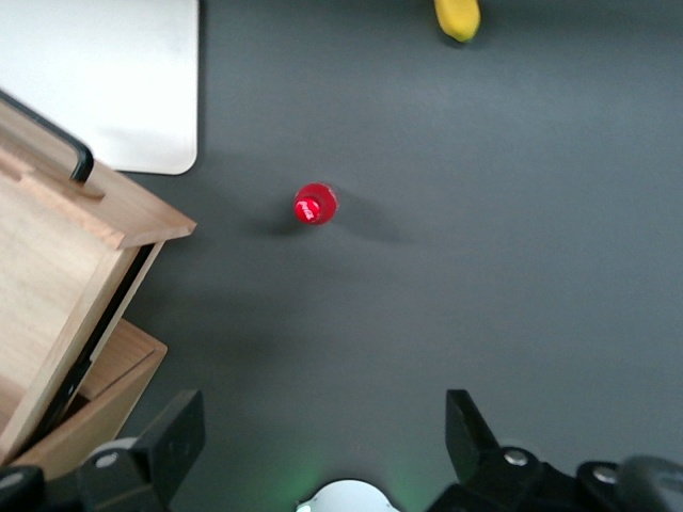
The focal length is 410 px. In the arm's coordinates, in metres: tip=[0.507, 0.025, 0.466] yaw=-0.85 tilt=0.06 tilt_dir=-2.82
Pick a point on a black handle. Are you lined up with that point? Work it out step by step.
Black handle: at (83, 165)
Spot straight below the gripper: (349, 233)
Error right in the image ≈ -0.225 m
Error up in the image ≈ 0.097 m
Image right, in the arm's axes = (cos(yaw), sin(yaw)) = (cos(-0.85), sin(-0.85)) = (0.660, -0.751)
Image up, in the arm's axes = (-sin(yaw), cos(yaw)) = (0.751, 0.660)
Move = error right × image right + error up × image up = -0.225 × (0.660, -0.751) + 0.097 × (0.751, 0.660) = (-0.076, 0.233) m
New position = tip + move = (0.507, 0.025) + (-0.076, 0.233) = (0.431, 0.258) m
Length of the move = √((-0.076)² + 0.233²) = 0.245 m
Lined up (within 0.02 m)? 0.245 ≥ 0.02, so no
